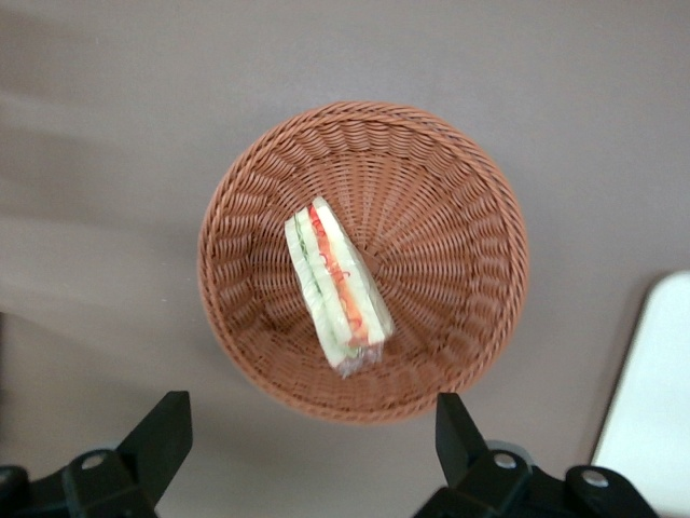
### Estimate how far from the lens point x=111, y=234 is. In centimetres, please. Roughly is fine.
Looks like 43 centimetres.

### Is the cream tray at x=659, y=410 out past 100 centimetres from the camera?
no

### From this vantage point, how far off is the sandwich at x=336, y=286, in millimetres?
Looks like 332 millimetres.

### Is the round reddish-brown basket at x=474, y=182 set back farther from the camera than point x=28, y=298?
no

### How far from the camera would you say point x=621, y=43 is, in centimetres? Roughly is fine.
That's 38 centimetres.

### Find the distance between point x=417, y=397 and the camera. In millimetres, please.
I'd estimate 401 millimetres.

